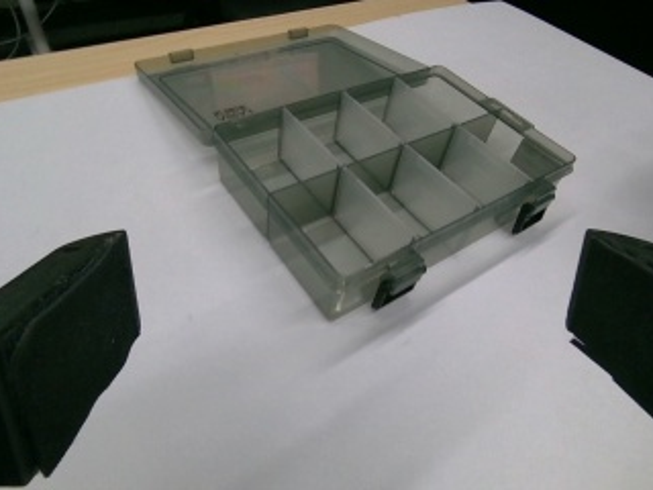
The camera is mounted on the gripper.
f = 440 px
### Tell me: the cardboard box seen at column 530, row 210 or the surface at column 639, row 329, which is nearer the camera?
cardboard box not visible

### The surface at column 447, row 101 is how far from the camera (cm)?
34.2 cm

### At which pixel can you see the box, and how far away, in cm?
column 382, row 184, 29.2 cm

